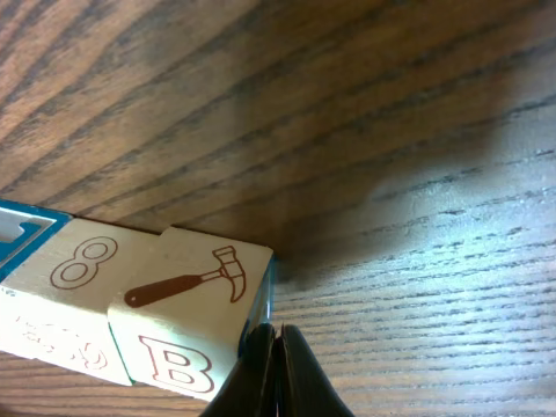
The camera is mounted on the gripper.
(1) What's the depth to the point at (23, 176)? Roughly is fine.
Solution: 11 cm
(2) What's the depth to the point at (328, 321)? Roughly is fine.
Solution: 11 cm
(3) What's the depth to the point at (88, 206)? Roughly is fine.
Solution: 11 cm
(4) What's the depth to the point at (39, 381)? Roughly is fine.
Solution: 20 cm
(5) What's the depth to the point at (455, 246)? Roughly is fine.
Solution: 8 cm
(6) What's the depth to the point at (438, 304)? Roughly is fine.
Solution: 10 cm
